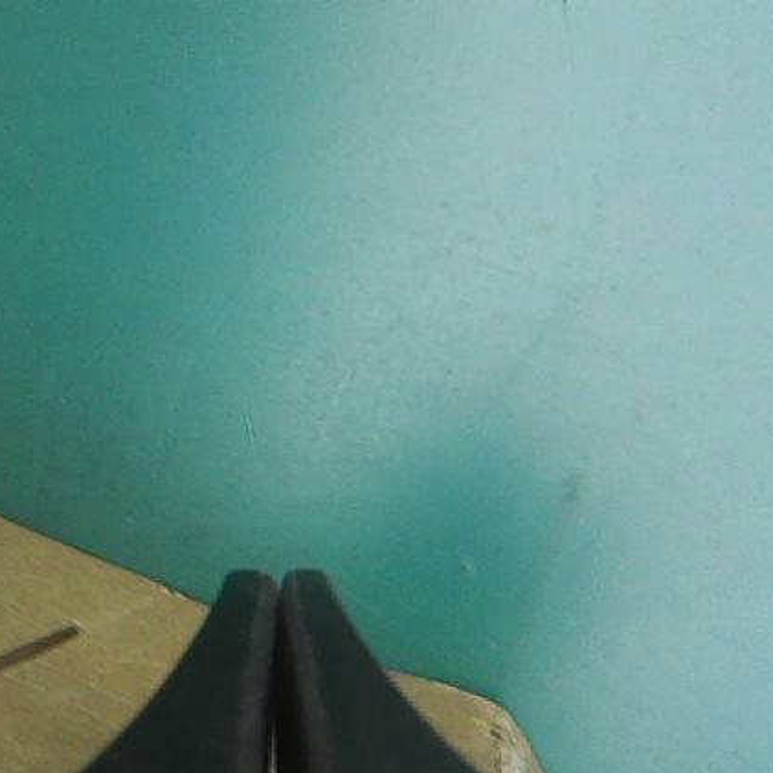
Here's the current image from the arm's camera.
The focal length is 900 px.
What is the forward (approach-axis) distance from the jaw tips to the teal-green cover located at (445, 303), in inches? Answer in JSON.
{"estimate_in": 6.3}
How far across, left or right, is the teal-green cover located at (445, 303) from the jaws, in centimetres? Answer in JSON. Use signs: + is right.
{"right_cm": 5.2}
